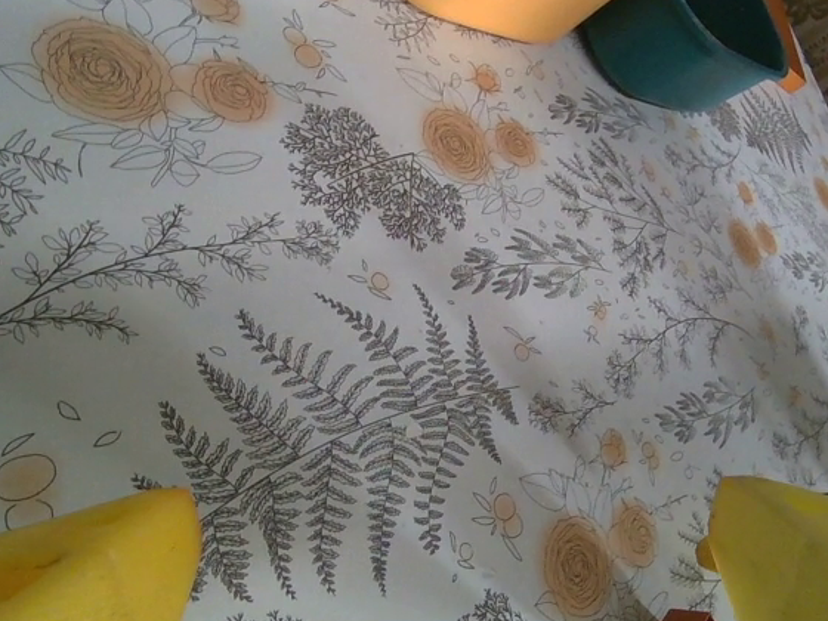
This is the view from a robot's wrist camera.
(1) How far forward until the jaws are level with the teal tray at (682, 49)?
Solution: Approx. 11.7 inches
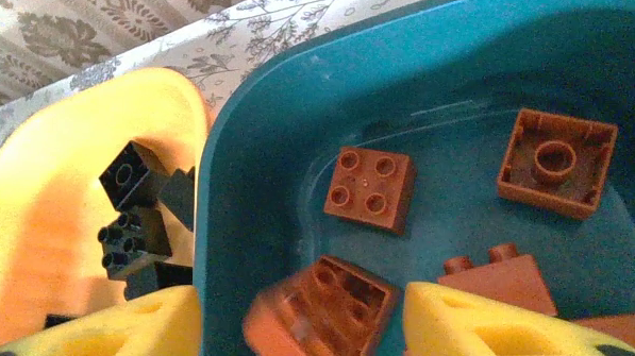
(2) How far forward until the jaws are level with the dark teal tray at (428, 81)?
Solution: Approx. 4.0 inches
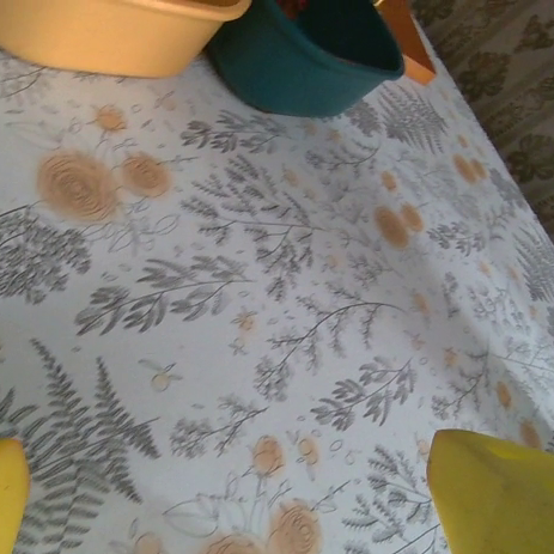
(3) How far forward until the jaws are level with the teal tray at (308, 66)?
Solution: Approx. 10.1 inches
